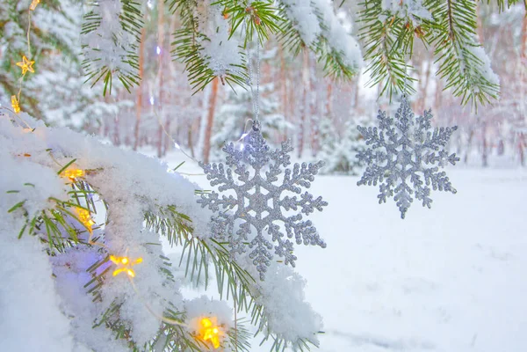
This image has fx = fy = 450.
Q1. How wide must the gripper open to fit around the large silver snowflake ornament at (261,201)? Report lengths in inches.
A1. 4.0

Q2. Guess how far the yellow star-shaped light at (124,265) is from the lens. Report lengths in inches.
A2. 12.8

Q3. Report the longest visible dimension of the yellow star-shaped light at (124,265). Report lengths in inches.
A3. 0.9

